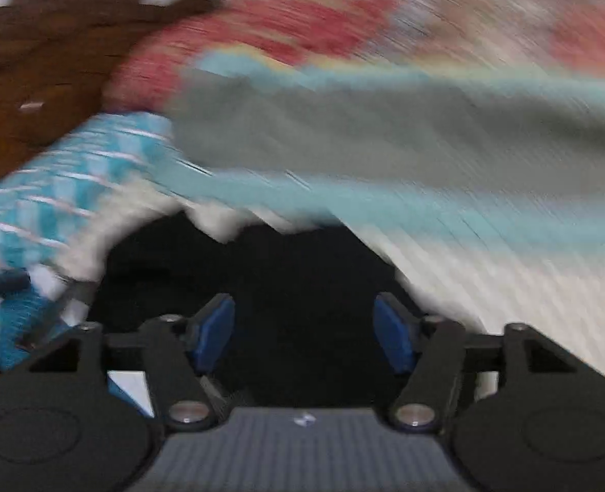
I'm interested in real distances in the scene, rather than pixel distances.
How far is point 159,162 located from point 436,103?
2.014 feet

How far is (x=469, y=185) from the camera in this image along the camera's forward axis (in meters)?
0.488

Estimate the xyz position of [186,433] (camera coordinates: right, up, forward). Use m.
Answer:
(-0.019, -0.031, 0.056)

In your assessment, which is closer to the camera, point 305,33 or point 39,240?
point 39,240

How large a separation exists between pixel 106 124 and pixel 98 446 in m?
1.033

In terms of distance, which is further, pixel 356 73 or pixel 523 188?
pixel 356 73

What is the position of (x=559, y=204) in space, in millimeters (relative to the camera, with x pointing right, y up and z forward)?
(321, 45, 401)

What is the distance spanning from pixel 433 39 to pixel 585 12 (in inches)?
18.25

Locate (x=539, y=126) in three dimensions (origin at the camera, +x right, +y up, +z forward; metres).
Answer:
(0.371, 0.177, 0.497)

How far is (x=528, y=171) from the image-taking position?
0.466 meters

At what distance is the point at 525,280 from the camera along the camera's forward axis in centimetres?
34.9

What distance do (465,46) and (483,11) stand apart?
294mm

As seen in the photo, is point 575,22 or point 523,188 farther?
point 575,22

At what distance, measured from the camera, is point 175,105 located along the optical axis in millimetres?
897

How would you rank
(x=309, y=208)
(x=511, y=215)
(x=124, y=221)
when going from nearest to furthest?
1. (x=511, y=215)
2. (x=309, y=208)
3. (x=124, y=221)

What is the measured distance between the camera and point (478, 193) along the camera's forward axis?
0.472m

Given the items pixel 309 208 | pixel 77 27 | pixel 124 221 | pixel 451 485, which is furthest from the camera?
pixel 77 27

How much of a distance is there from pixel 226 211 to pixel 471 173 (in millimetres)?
387

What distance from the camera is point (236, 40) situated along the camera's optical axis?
900 millimetres

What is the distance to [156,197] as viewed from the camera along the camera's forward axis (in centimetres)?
73.6

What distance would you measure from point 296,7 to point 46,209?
0.904m

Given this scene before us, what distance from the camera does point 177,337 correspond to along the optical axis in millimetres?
88

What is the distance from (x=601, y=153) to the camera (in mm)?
434
